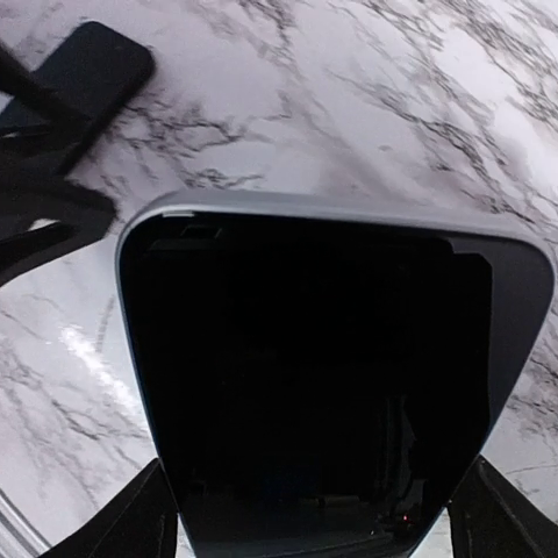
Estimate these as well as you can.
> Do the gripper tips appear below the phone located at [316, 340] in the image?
Yep.
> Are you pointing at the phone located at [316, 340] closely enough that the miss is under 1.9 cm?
nope
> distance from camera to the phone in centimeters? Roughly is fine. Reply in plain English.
Maybe 8 cm.
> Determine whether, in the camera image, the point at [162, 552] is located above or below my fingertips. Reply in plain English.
In the camera image, the point at [162, 552] is below the fingertips.
